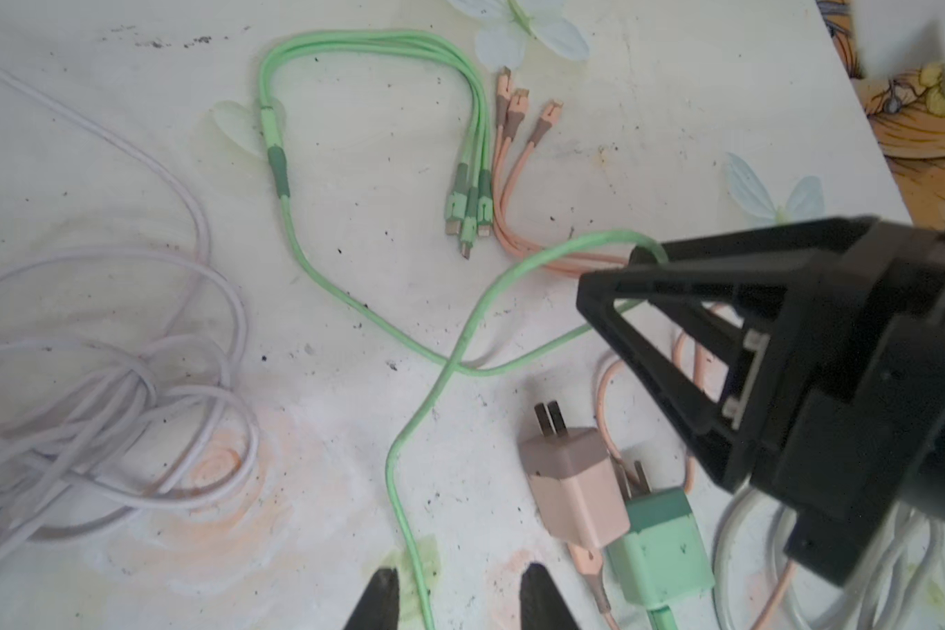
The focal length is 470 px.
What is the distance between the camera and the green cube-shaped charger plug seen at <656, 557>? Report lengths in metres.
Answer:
Along the camera's viewing axis, the green cube-shaped charger plug seen at <656, 557> is 0.227 m out.
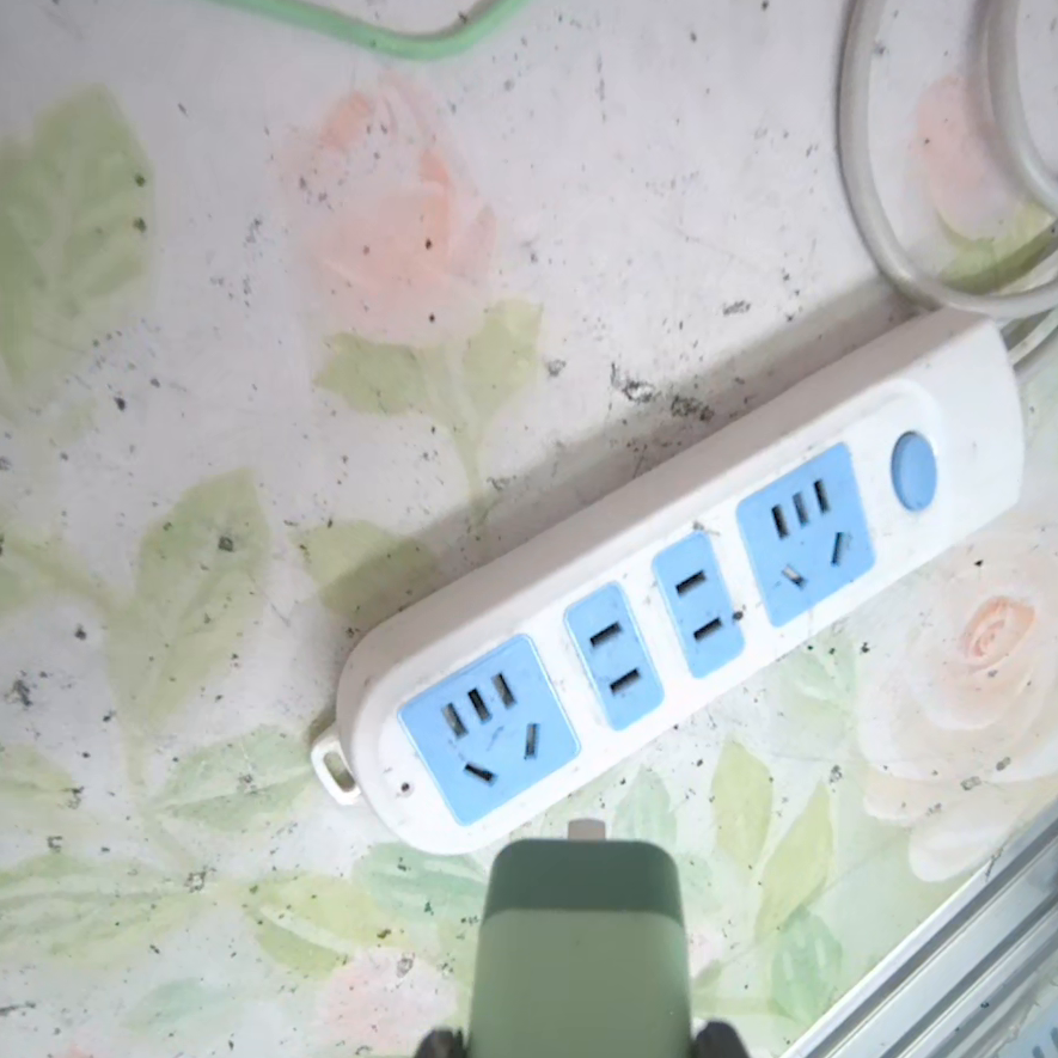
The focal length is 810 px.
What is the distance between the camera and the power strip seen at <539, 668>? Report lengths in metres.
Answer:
Along the camera's viewing axis, the power strip seen at <539, 668> is 0.186 m out.
